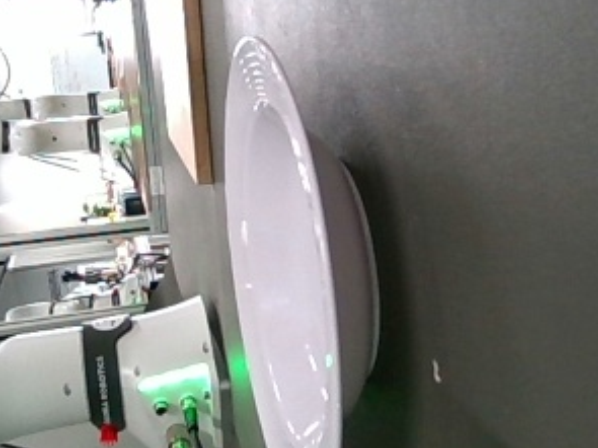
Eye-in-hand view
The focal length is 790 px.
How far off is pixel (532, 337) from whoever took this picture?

Approximately 20.2 cm.

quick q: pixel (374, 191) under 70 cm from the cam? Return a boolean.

True

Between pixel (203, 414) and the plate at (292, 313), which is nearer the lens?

The plate at (292, 313).

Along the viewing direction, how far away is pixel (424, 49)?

Approximately 25.0 cm.

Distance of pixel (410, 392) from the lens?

Approximately 29.6 cm.

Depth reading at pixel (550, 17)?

Approximately 17.7 cm.

